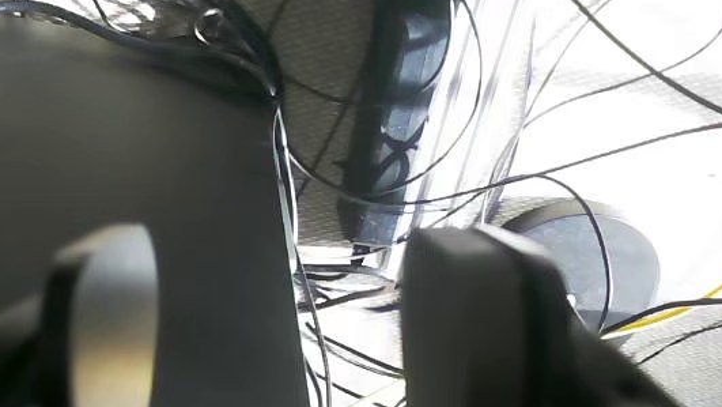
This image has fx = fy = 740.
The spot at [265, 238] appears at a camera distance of 392 millimeters.
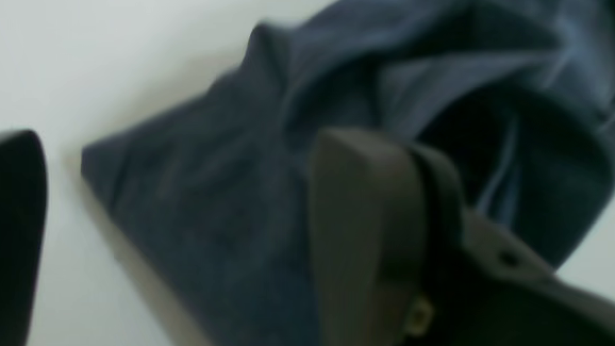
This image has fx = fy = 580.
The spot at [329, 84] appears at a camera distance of 257 millimeters.
